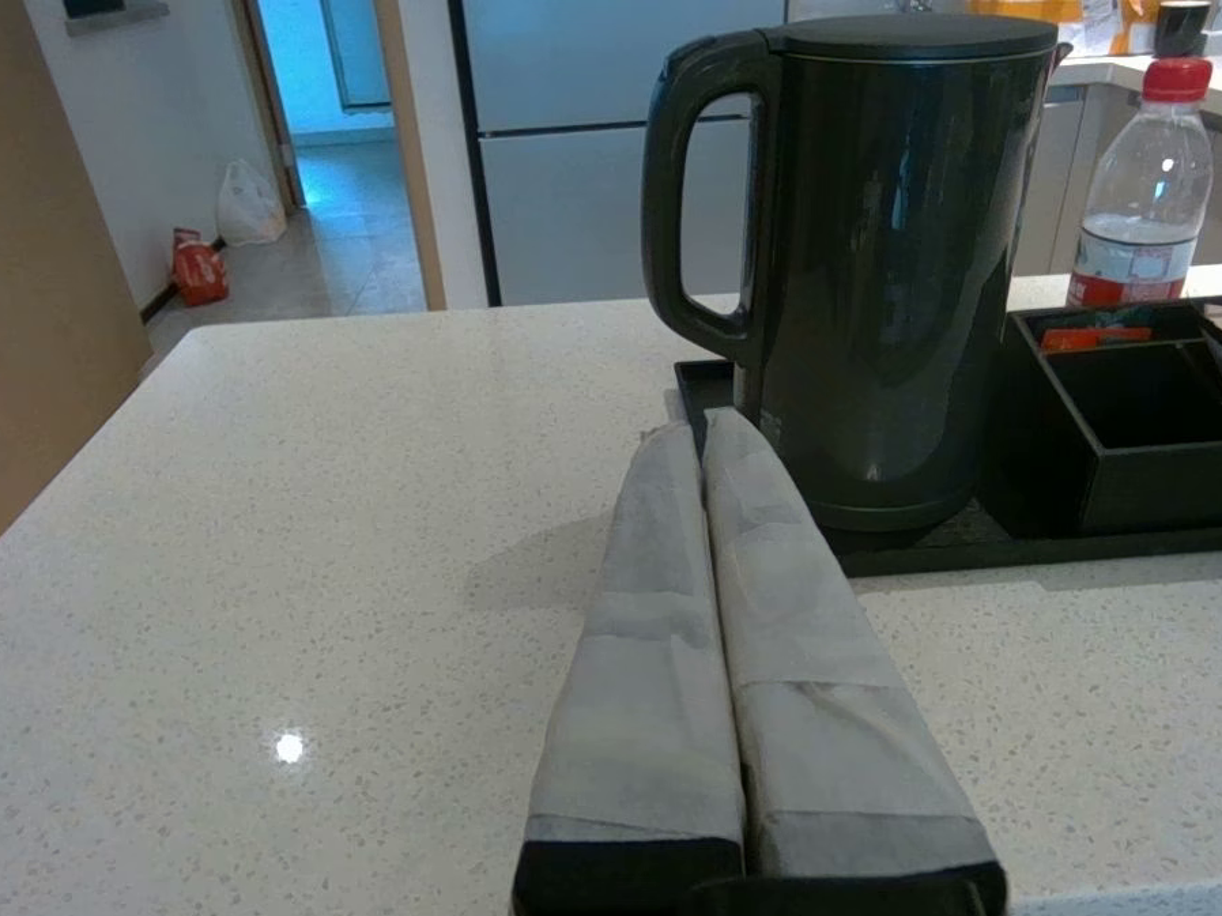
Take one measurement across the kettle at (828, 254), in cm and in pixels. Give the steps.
Physical span ≈ 18.6 cm
Edge pixels: (643, 219), (1008, 288)
Span in pixels = √((1008 - 643)² + (288 - 219)²) = 371 px
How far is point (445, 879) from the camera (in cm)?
32.8
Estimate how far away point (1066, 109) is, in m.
1.859
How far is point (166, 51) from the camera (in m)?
3.518
